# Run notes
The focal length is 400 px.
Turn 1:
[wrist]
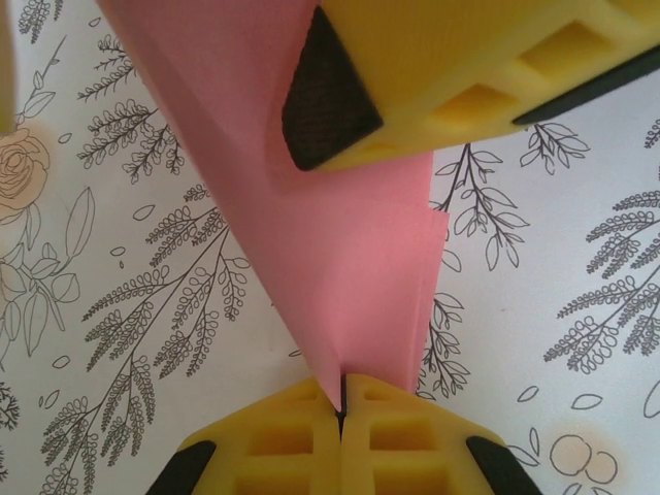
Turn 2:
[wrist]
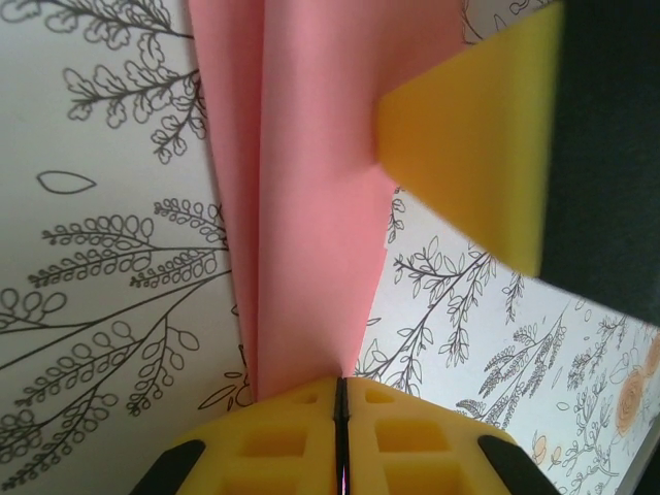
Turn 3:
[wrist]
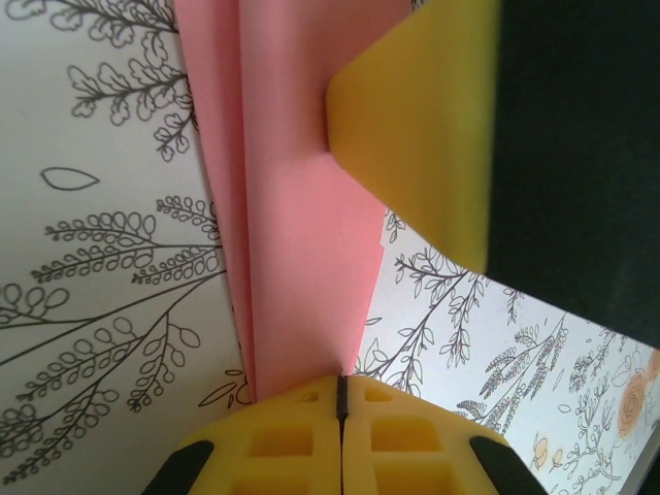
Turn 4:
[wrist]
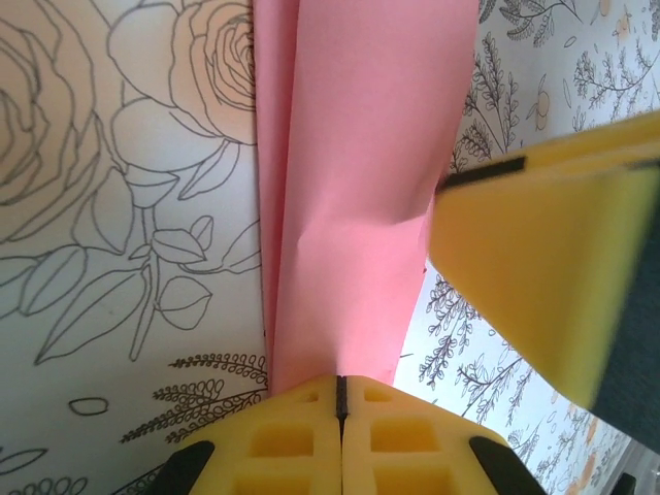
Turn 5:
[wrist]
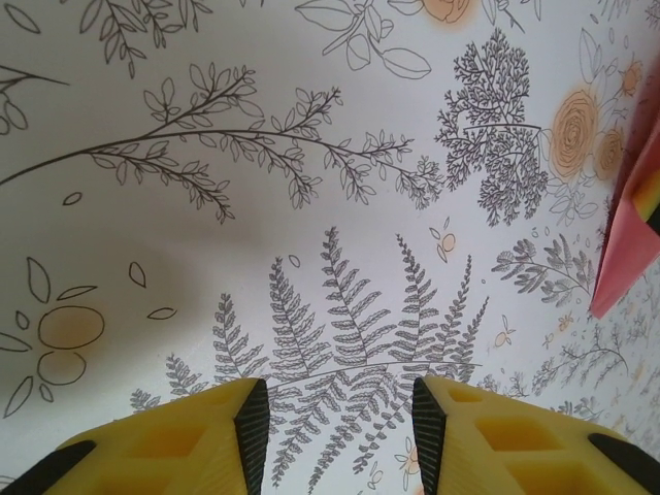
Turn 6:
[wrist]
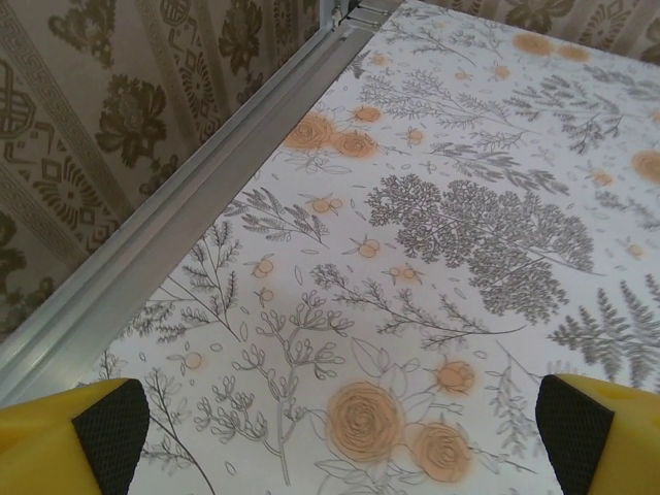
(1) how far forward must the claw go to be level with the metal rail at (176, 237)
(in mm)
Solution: 174 mm
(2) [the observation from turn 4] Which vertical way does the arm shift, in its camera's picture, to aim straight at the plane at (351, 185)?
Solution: up
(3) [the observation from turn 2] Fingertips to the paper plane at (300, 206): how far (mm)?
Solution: 46 mm
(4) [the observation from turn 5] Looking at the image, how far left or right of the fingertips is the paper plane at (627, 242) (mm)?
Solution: 172 mm right
